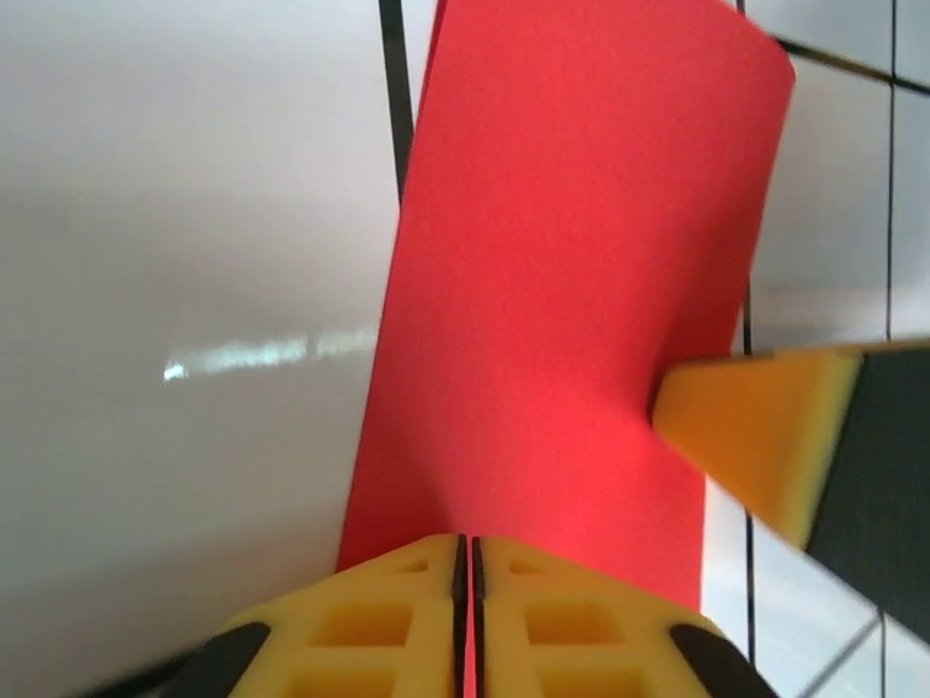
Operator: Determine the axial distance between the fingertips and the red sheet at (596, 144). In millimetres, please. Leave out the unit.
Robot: 50
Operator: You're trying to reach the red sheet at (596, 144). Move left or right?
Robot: right
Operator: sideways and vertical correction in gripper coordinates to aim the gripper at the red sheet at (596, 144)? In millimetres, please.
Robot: 25 to the right, 59 up
